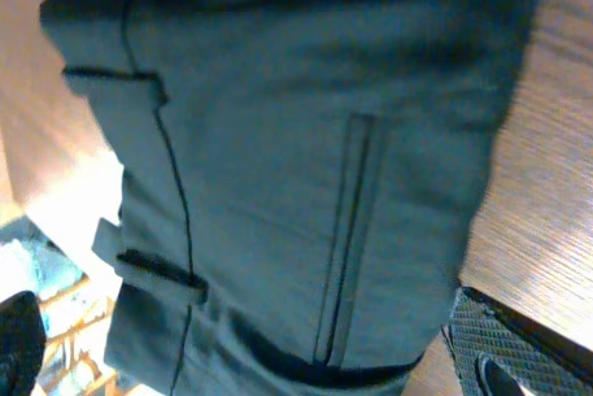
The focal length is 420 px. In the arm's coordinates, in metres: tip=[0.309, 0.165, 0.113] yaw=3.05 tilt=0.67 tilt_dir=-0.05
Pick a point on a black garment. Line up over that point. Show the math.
Black garment: pixel (293, 60)
Spot straight below the gripper: (373, 191)
Error right in the picture ≈ -0.029 m
Error up in the picture ≈ 0.042 m
Picture right, in the arm's axes = (cos(yaw), sin(yaw)) = (cos(3.05), sin(3.05)) = (-0.996, 0.091)
Picture up, in the arm's axes = (-sin(yaw), cos(yaw)) = (-0.091, -0.996)
Move = error right * picture right + error up * picture up = -0.029 * (-0.996, 0.091) + 0.042 * (-0.091, -0.996) = (0.025, -0.044) m
New position = tip + move = (0.309, 0.165) + (0.025, -0.044) = (0.334, 0.121) m
Distance to move = sqrt(0.025^2 + (-0.044)^2) = 0.051 m
Lined up already (within 0.02 m)? 0.051 >= 0.02, so no
